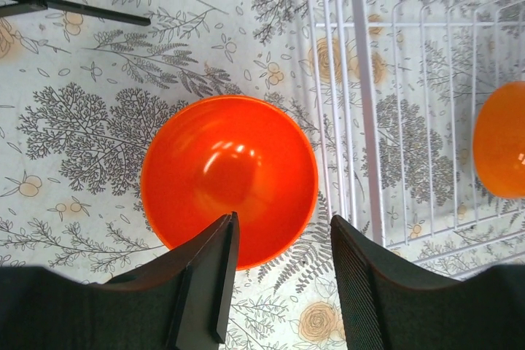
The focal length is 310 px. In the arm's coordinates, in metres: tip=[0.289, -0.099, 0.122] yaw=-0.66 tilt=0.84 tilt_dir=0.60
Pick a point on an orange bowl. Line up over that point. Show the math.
Orange bowl: at (230, 160)
Where the gripper would land: (242, 192)
Error right in the picture ≈ -0.008 m
Error up in the picture ≈ 0.024 m
Picture right, in the arm's axes = (cos(yaw), sin(yaw)) = (cos(-0.66), sin(-0.66)) = (0.790, -0.613)
Picture up, in the arm's axes = (-sin(yaw), cos(yaw)) = (0.613, 0.790)
Move = error right × picture right + error up × picture up = -0.008 × (0.790, -0.613) + 0.024 × (0.613, 0.790) = (0.008, 0.024) m
Target = tip + move = (0.289, -0.099) + (0.008, 0.024) = (0.297, -0.075) m
Distance to move = √(0.008² + 0.024²) = 0.025 m
Already lined up (within 0.02 m)? 0.025 ≥ 0.02, so no
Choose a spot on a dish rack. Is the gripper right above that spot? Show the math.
Dish rack: at (428, 58)
Where the gripper would land: (242, 192)
Error right in the picture ≈ 0.185 m
Error up in the picture ≈ 0.122 m
Picture right, in the arm's axes = (cos(yaw), sin(yaw)) = (cos(-0.66), sin(-0.66)) = (0.790, -0.613)
Picture up, in the arm's axes = (-sin(yaw), cos(yaw)) = (0.613, 0.790)
Move = error right × picture right + error up × picture up = 0.185 × (0.790, -0.613) + 0.122 × (0.613, 0.790) = (0.221, -0.017) m
Target = tip + move = (0.289, -0.099) + (0.221, -0.017) = (0.510, -0.116) m
Distance to move = √(0.221² + (-0.017)²) = 0.222 m
Lined up (within 0.02 m)? 0.222 ≥ 0.02, so no
